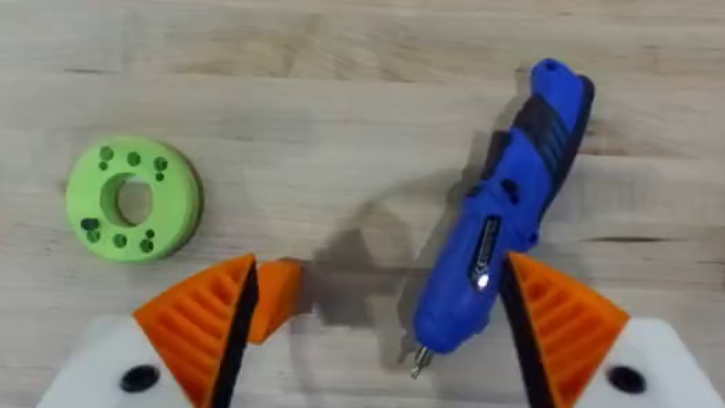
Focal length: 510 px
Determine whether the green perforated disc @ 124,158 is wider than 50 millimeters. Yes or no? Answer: yes
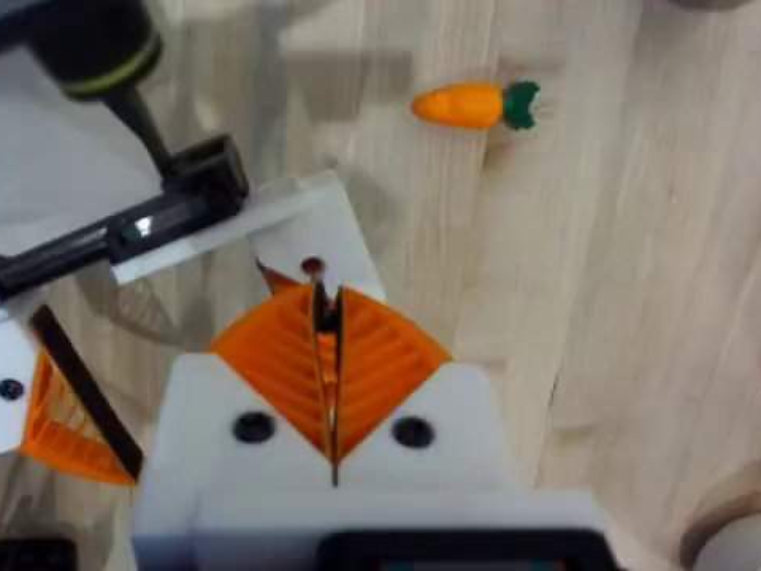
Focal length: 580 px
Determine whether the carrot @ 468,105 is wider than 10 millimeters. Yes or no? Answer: yes
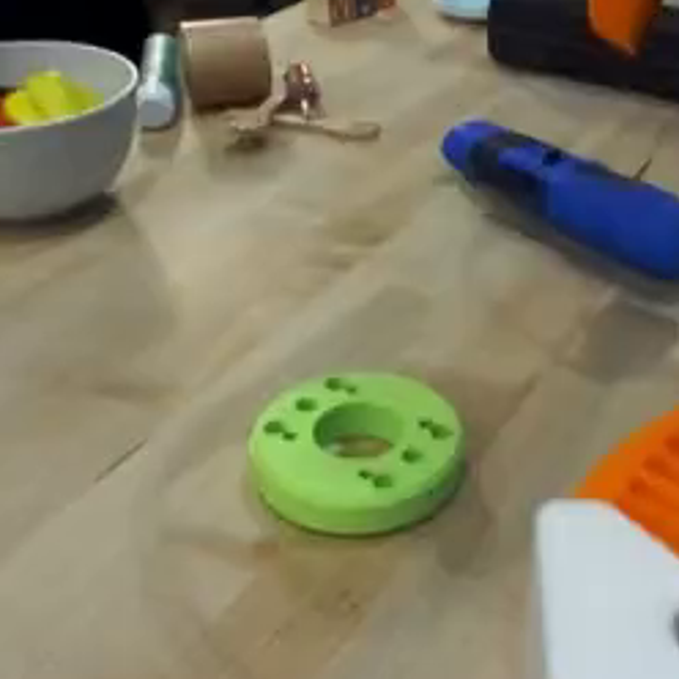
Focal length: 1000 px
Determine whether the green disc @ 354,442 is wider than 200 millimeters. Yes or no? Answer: no
